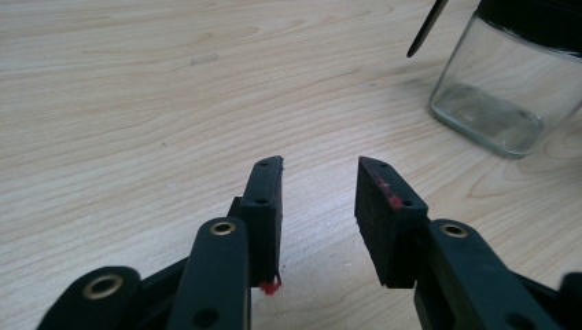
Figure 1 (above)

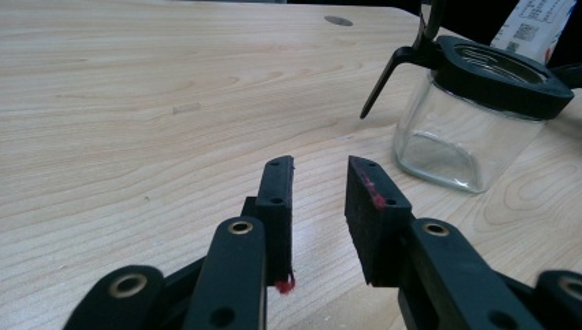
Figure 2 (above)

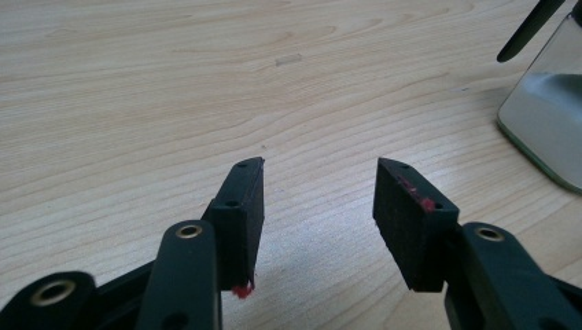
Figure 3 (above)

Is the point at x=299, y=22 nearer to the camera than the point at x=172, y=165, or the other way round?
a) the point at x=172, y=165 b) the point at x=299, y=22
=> a
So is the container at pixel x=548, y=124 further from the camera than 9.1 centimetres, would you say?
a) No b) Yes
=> b
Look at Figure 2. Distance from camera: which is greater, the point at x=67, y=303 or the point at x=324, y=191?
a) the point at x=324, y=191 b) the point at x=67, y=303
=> a
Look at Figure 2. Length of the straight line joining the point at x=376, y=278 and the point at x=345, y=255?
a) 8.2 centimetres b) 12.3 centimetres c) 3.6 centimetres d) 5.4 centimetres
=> a
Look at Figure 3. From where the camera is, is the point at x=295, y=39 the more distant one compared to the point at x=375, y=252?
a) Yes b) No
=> a
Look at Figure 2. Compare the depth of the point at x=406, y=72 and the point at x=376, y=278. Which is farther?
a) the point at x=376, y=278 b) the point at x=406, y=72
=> b
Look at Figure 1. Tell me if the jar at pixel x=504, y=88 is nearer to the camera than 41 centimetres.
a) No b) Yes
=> b
